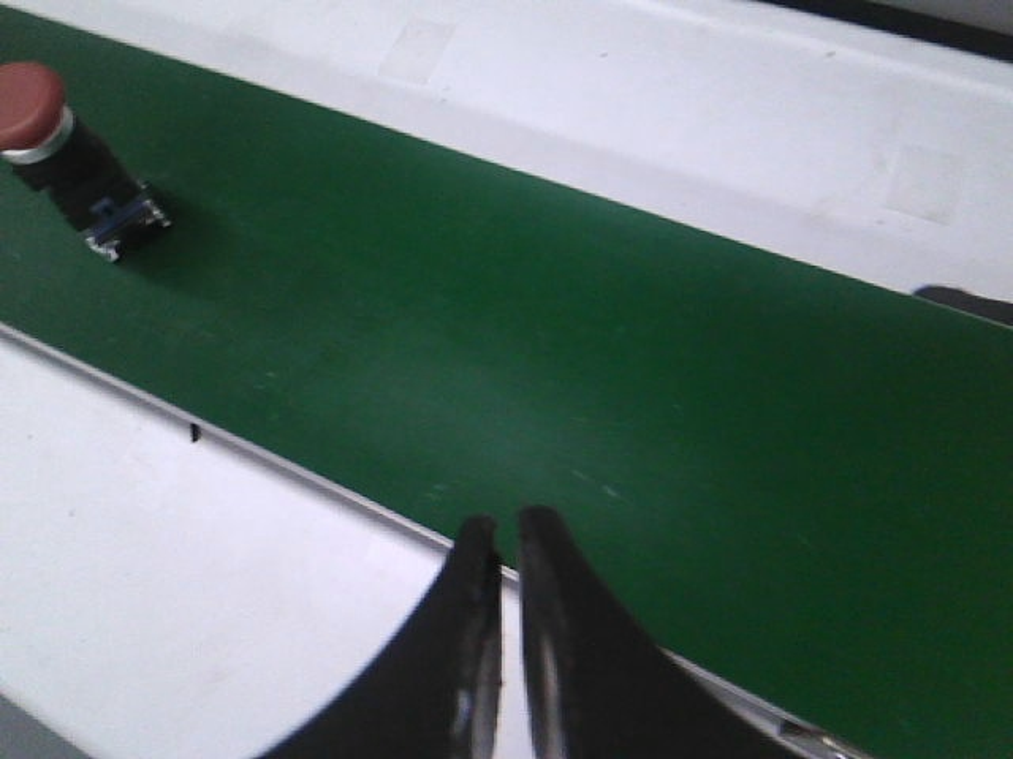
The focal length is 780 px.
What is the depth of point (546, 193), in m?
0.317
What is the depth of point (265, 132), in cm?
34.8
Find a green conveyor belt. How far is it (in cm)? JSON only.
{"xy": [768, 438], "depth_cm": 26.6}
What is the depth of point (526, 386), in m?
0.285
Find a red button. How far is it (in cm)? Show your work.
Location: (29, 86)
Opposite edges: (32, 62), (32, 147)
Size in the image = 147 - 62 = 85 px
Physical size: about 2.8 cm
Distance from the camera = focal length * physical size / size in the image = 780 * 2.8 / 85 = 25.7 cm
